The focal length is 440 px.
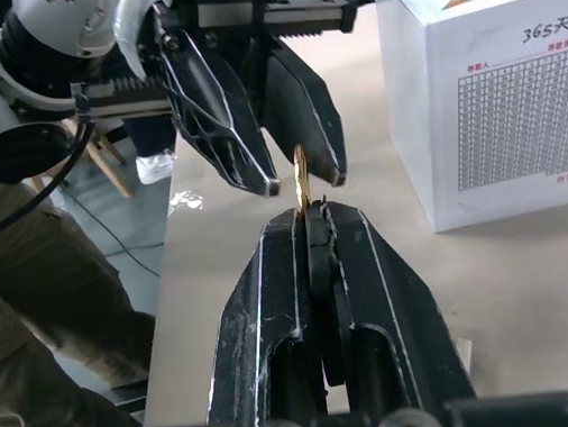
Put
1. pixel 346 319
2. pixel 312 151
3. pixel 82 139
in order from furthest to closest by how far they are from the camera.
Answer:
1. pixel 82 139
2. pixel 312 151
3. pixel 346 319

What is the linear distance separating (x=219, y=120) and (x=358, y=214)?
0.195ft

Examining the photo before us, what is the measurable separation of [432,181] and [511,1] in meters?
0.105

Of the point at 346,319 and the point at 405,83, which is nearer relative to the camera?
the point at 346,319

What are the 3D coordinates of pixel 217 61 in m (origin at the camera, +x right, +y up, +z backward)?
(-0.021, 0.047, -0.133)

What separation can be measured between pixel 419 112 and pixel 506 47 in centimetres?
5.9

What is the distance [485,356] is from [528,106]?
0.443 ft

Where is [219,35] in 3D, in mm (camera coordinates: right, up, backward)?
(-22, 62, -150)

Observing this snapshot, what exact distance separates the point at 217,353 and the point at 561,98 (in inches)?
9.77

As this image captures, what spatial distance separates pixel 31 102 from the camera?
0.892 feet

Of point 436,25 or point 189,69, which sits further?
point 436,25

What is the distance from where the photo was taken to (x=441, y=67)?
0.753 feet

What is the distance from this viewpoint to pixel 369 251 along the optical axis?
74 millimetres

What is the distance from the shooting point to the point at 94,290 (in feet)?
2.437

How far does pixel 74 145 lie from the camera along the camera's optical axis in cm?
27.0

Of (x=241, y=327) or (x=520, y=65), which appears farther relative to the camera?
(x=520, y=65)

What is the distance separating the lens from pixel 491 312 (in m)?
0.255

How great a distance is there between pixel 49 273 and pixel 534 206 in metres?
0.637

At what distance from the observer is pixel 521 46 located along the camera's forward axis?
0.221 metres

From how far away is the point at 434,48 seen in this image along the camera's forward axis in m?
0.223

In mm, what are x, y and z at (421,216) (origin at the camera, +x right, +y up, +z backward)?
(96, -2, -315)

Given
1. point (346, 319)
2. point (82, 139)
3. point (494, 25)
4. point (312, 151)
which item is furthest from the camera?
point (82, 139)

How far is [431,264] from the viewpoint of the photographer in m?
0.286
